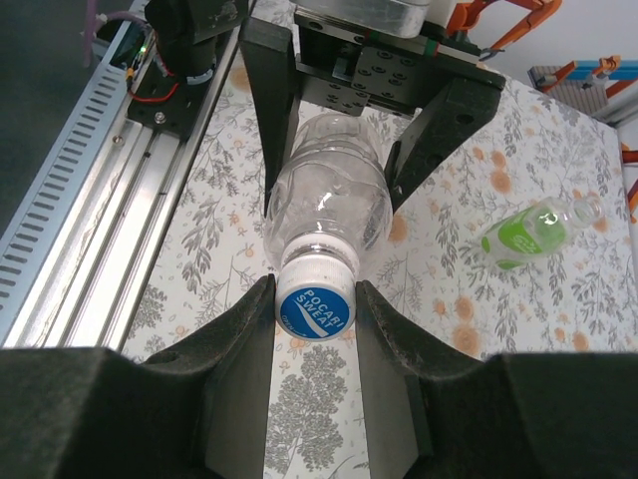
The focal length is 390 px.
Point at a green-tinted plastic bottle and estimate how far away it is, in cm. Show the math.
Location: (543, 229)
Edges: (532, 206), (555, 252)
Span in pixels = sqrt((555 - 532)^2 + (252 - 206)^2) = 51 px
Actual span ≈ 5.8 cm
Distance = focal length * actual span / span in pixels = 390 * 5.8 / 51 = 44.4 cm
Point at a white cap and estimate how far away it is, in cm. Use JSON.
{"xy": [315, 283], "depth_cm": 13.1}
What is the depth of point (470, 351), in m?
0.489
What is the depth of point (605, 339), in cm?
57.4
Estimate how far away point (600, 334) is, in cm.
57.4
